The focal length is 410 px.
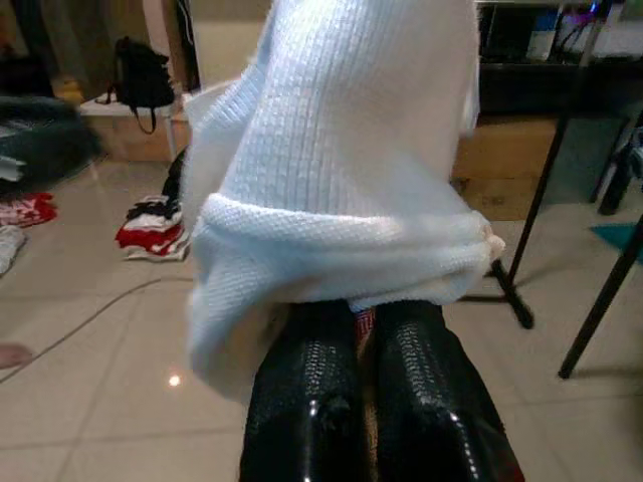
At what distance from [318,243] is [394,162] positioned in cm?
2.4

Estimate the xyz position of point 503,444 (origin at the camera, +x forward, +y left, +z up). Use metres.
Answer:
(0.056, -0.026, -0.029)

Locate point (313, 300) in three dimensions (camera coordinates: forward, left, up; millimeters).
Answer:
(70, 1, -11)

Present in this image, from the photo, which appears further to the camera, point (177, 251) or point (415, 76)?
point (177, 251)

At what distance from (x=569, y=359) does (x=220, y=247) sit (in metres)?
1.21

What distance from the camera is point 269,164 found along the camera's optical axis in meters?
0.07

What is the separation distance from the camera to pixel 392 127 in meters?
0.08

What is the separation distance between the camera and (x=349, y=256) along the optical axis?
0.213 ft

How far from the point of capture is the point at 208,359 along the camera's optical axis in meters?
0.08

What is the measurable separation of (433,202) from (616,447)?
1.14 m

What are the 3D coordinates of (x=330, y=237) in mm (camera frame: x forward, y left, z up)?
(63, -1, 0)

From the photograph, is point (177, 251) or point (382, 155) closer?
point (382, 155)

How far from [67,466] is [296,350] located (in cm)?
109.2

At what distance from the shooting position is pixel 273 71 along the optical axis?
0.07 metres

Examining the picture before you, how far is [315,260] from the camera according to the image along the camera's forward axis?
64 millimetres

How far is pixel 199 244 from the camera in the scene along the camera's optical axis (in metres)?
0.07

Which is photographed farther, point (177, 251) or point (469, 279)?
point (177, 251)

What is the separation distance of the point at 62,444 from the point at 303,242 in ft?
3.69

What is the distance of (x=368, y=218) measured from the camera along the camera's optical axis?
0.07 m

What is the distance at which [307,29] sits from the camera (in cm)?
6.8
